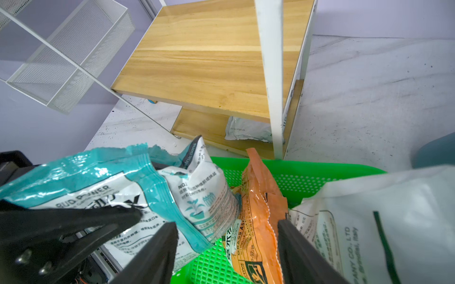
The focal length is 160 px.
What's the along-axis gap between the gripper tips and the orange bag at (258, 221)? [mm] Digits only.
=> 59
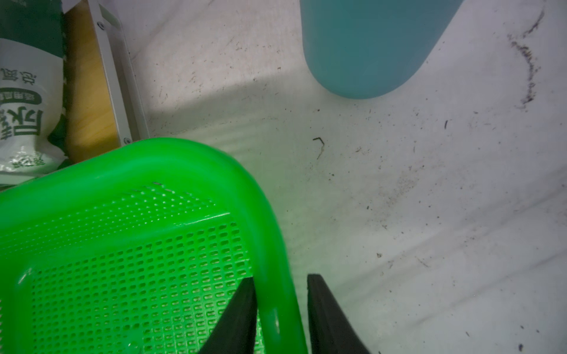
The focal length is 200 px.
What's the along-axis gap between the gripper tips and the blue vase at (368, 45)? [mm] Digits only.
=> 68
